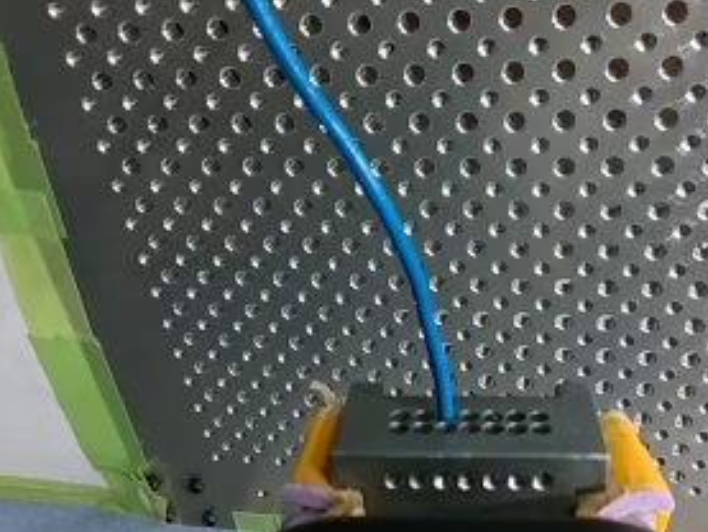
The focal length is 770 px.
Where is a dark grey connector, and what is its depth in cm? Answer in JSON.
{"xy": [466, 461], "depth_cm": 11.3}
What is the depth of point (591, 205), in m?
0.332
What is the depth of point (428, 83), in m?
0.313
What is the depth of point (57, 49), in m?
0.331
